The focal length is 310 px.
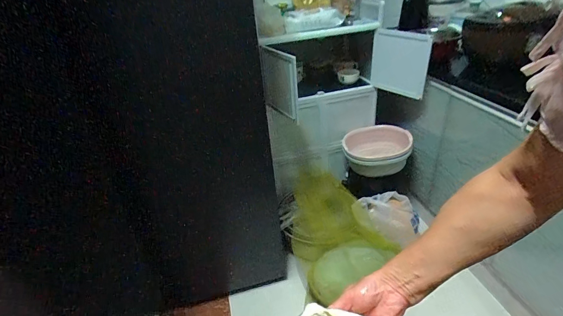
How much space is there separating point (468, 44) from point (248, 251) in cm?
121.0

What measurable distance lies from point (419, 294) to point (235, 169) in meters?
1.135

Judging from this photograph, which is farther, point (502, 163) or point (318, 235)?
point (318, 235)

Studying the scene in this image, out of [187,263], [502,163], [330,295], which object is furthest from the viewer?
[187,263]

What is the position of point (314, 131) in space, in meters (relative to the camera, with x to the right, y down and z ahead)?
(0.157, -0.126, 1.500)

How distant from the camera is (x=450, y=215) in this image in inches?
16.44

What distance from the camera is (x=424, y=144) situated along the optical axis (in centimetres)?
138.5

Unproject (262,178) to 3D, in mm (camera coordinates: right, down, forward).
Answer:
(-97, 105, 1568)

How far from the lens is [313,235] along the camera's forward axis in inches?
51.84

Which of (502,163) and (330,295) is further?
(330,295)

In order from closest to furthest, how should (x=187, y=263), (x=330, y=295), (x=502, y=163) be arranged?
1. (x=502, y=163)
2. (x=330, y=295)
3. (x=187, y=263)

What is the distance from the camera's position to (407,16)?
148.9 centimetres

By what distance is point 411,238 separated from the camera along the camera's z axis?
1331 millimetres

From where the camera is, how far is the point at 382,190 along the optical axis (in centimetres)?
143.6

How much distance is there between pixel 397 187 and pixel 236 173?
0.748m

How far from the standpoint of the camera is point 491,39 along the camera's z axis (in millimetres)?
1148

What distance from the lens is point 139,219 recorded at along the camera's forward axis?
1171 mm

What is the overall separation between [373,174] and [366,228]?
0.873 ft

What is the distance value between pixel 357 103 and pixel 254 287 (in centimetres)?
96.9

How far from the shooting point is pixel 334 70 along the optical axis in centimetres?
151.7

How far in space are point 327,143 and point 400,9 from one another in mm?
706

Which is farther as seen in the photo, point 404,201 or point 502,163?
point 404,201

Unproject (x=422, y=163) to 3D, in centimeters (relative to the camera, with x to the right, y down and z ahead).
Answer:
(63.4, 2.3, 140.8)
